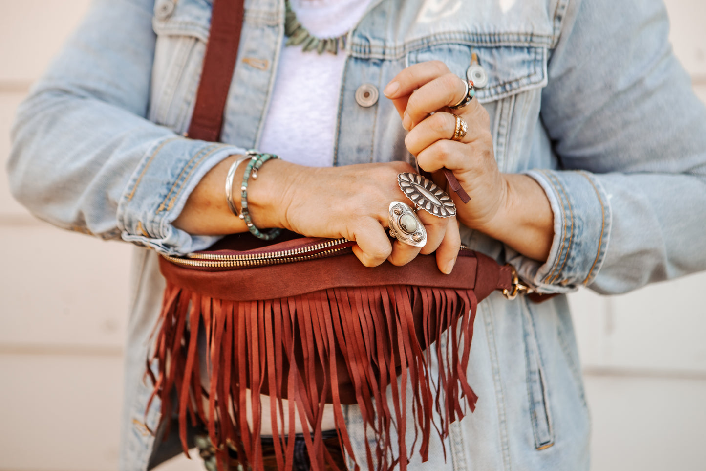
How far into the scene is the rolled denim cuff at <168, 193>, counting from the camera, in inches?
18.2 in.

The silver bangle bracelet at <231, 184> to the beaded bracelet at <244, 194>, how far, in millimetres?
17 mm.

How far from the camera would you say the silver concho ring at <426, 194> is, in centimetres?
38.4 cm.

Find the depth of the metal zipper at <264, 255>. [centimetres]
41.5 cm.

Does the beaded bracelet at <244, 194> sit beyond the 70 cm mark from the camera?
No.

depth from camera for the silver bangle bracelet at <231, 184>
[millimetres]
446 mm.

